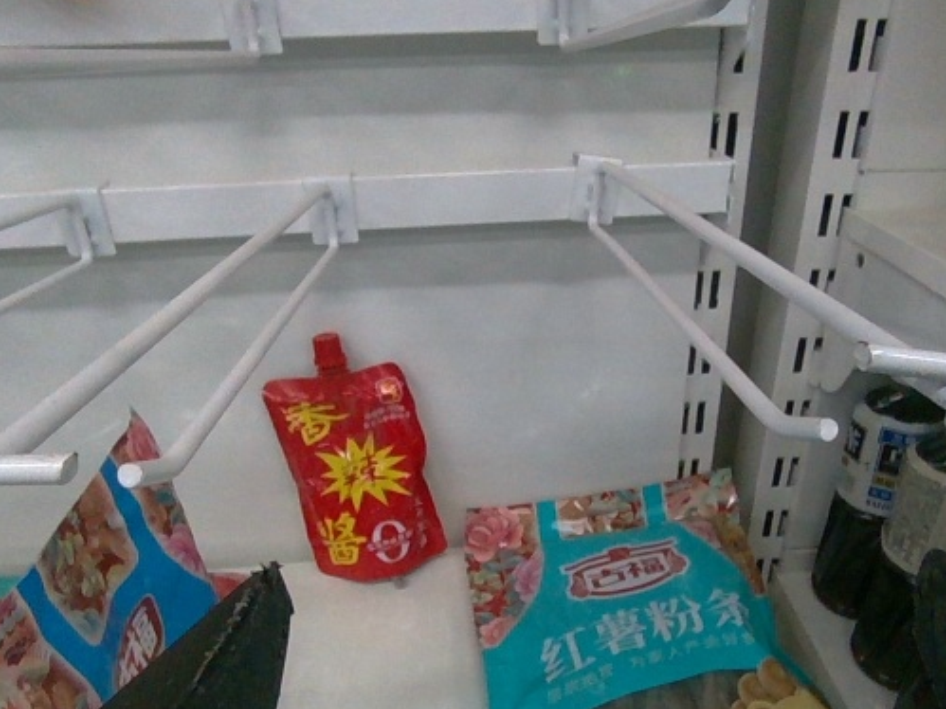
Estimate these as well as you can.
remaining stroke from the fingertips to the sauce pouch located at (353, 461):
0.353 meters
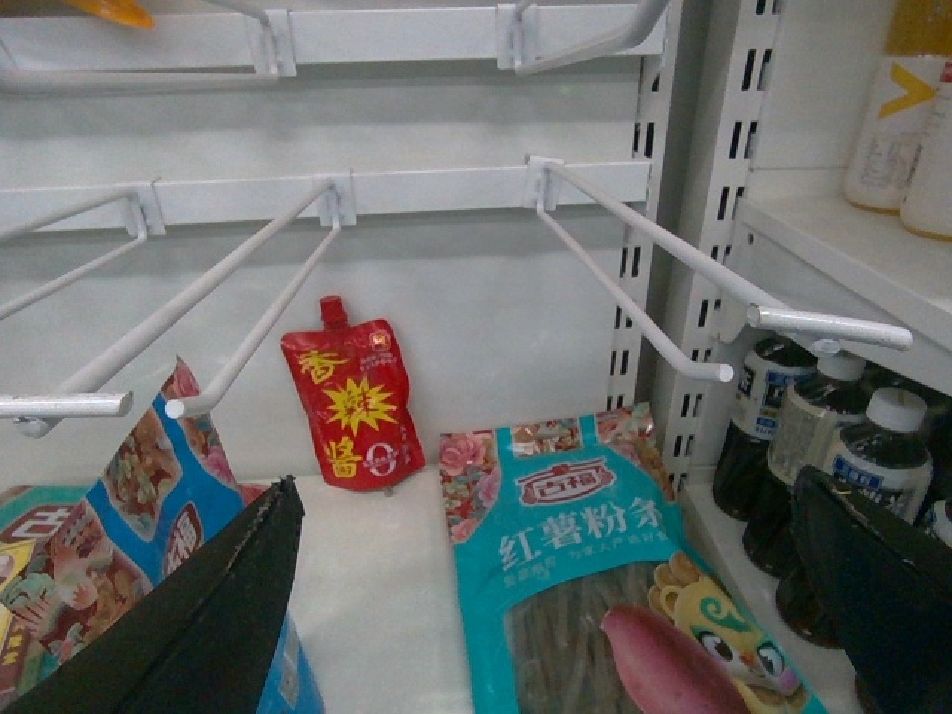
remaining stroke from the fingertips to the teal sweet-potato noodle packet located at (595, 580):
0.193 meters
